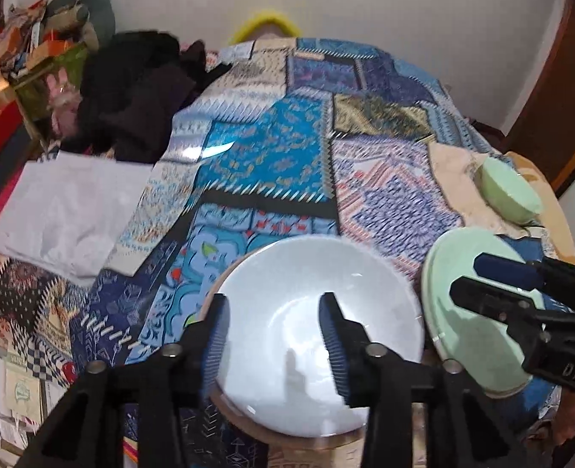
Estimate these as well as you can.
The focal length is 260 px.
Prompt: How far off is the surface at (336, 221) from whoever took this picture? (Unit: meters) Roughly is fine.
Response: 0.29 metres

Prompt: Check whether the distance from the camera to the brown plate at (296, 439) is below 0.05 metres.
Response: no

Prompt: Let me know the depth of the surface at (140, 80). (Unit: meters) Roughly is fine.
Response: 0.43 metres

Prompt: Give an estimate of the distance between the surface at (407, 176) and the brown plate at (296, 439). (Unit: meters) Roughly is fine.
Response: 0.34 metres

